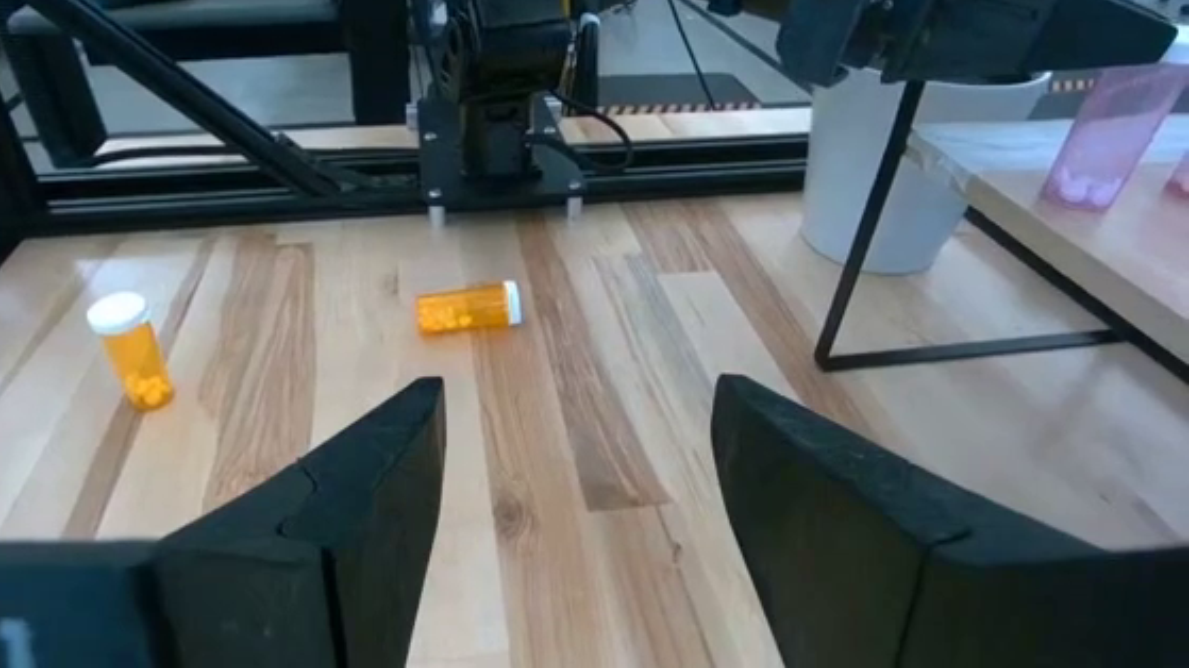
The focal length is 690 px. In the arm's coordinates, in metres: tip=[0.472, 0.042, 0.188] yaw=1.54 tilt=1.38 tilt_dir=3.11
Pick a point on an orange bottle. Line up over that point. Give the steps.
Orange bottle: at (488, 305)
Spot straight below the gripper: below the image
Gap right in the image ≈ -0.032 m
Gap up in the image ≈ 0.269 m
Image right, in the arm's axes = (cos(yaw), sin(yaw)) = (cos(1.54), sin(1.54)) = (0.031, 1.000)
Image up, in the arm's axes = (-sin(yaw), cos(yaw)) = (-1.000, 0.031)
Move = gap right × image right + gap up × image up = -0.032 × (0.031, 1.000) + 0.269 × (-1.000, 0.031) = (-0.270, -0.024) m
Goal = tip + move = (0.472, 0.042) + (-0.270, -0.024) = (0.202, 0.018) m
Length of the move = √((-0.270)² + (-0.024)²) = 0.271 m
Already lined up (within 0.02 m)? 0.271 ≥ 0.02, so no
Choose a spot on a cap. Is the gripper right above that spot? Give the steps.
Cap: at (118, 313)
Spot straight below the gripper: below the image
Gap right in the image ≈ -0.209 m
Gap up in the image ≈ 0.198 m
Image right, in the arm's axes = (cos(yaw), sin(yaw)) = (cos(1.54), sin(1.54)) = (0.031, 1.000)
Image up, in the arm's axes = (-sin(yaw), cos(yaw)) = (-1.000, 0.031)
Move = gap right × image right + gap up × image up = -0.209 × (0.031, 1.000) + 0.198 × (-1.000, 0.031) = (-0.204, -0.203) m
Goal = tip + move = (0.472, 0.042) + (-0.204, -0.203) = (0.268, -0.161) m
Length of the move = √((-0.204)² + (-0.203)²) = 0.288 m
Lined up (within 0.02 m)? 0.288 ≥ 0.02, so no
